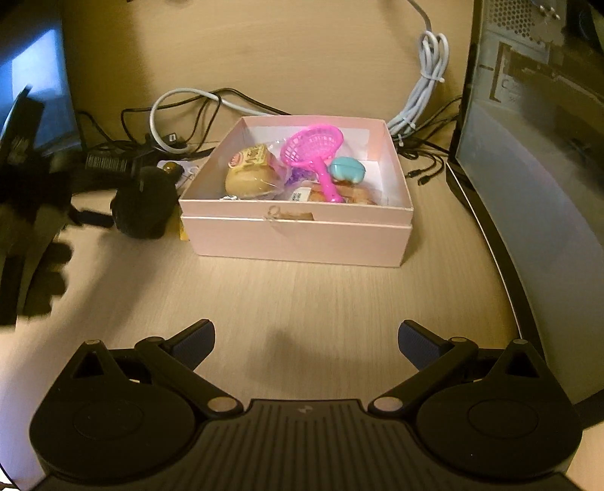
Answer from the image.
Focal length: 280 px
depth of the box near (298, 238) (mm) ... 233
depth of the spot at (352, 49) (mm) ... 310
depth of the spot at (271, 209) (mm) ... 214
depth of the spot at (326, 31) (mm) ... 295
depth of the spot at (219, 373) (mm) ... 187
depth of the spot at (168, 404) (mm) ... 51
the box near (298, 238) distance from the spot at (253, 292) (mm) ... 60
lens-to-spot at (400, 459) distance (mm) ... 39
